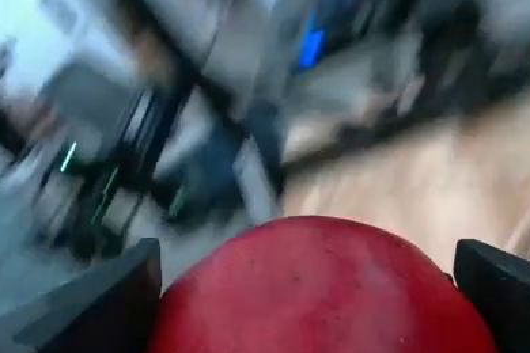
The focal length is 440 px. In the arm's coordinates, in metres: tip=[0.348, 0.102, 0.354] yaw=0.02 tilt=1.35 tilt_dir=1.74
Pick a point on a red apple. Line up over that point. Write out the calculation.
Red apple: at (318, 327)
Going straight down, the gripper lands: below the picture
Gap right in the picture ≈ 0.005 m
Gap up in the picture ≈ -0.032 m (as if seen from straight overhead; perspective puts the point's pixel above the landing spot)
Picture right, in the arm's axes = (cos(yaw), sin(yaw)) = (cos(0.02), sin(0.02)) = (1.000, 0.020)
Picture up, in the arm's axes = (-sin(yaw), cos(yaw)) = (-0.020, 1.000)
Move = gap right × picture right + gap up × picture up = 0.005 × (1.000, 0.020) + (-0.032) × (-0.020, 1.000) = (0.006, -0.032) m
Target = tip + move = (0.348, 0.102) + (0.006, -0.032) = (0.354, 0.070) m
Length of the move = √(0.006² + (-0.032)²) = 0.033 m
Already lined up (within 0.02 m)? 0.033 ≥ 0.02, so no
